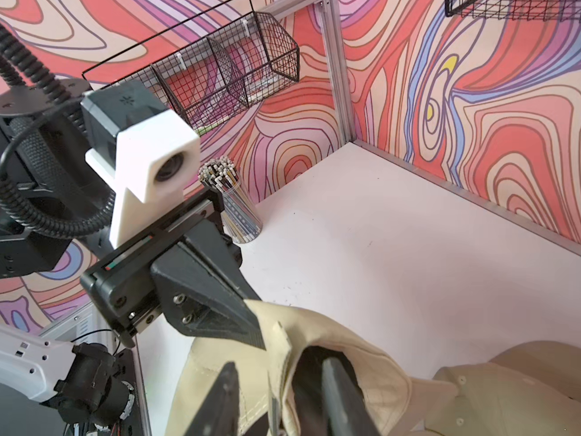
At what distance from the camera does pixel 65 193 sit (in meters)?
0.21

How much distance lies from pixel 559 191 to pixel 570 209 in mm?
33

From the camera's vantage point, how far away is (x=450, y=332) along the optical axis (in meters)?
0.47

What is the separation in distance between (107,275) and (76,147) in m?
0.09

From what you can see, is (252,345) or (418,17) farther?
(418,17)

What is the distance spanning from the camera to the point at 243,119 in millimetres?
741

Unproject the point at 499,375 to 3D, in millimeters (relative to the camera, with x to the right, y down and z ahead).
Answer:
(226, 159, 337)

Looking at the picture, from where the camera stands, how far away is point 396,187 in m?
0.71

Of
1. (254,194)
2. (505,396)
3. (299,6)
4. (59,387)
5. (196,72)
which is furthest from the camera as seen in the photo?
(254,194)

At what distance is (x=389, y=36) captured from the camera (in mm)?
630

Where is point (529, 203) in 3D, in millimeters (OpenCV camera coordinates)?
(443, -26, 563)

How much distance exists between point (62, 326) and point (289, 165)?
2.217 ft

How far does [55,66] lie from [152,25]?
7.17 inches

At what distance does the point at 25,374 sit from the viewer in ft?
1.30

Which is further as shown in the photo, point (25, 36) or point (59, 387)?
point (25, 36)

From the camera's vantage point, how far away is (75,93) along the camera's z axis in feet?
0.66

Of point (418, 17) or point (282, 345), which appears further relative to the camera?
point (418, 17)

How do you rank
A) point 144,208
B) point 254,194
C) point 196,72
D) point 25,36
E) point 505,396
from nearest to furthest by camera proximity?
point 144,208, point 505,396, point 25,36, point 196,72, point 254,194

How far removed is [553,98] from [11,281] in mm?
1050

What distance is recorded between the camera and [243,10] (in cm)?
61.5

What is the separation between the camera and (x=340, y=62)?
781 millimetres

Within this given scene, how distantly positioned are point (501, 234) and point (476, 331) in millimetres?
193

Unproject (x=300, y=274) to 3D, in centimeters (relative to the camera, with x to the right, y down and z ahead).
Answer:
(1.9, 10.6, 61.6)
